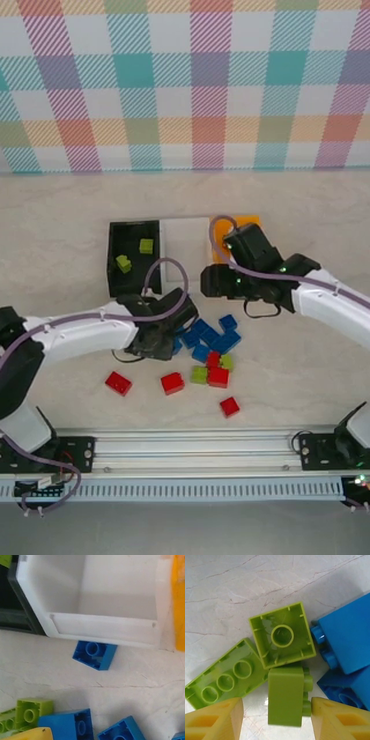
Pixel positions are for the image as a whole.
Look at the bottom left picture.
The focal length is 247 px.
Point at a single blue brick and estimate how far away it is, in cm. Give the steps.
Position in the image: (93, 653)
Edge pixels: (76, 647), (112, 660)
Span in pixels = sqrt((112 - 76)**2 + (660 - 647)**2) = 38 px
Physical span ~ 3.6 cm
Distance from the camera = focal length * physical span / span in pixels = 247 * 3.6 / 38 = 23.4 cm
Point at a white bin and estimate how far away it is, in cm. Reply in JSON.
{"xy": [104, 624], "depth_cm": 20.0}
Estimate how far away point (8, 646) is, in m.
0.292
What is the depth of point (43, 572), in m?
0.198
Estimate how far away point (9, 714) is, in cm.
27.4
